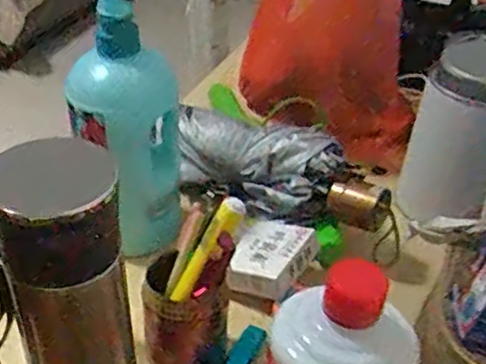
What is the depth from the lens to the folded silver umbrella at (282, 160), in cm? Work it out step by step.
Edge pixels: (179, 153), (388, 191)
True size parallel to the image plane ≈ 20.4 cm
Size in the image = √((388 − 179)² + (191 − 153)²) = 212 px
Focal length ≈ 630 px
Distance = focal length × true size ÷ size in the image = 630 × 20.4 ÷ 212 = 60.6 cm
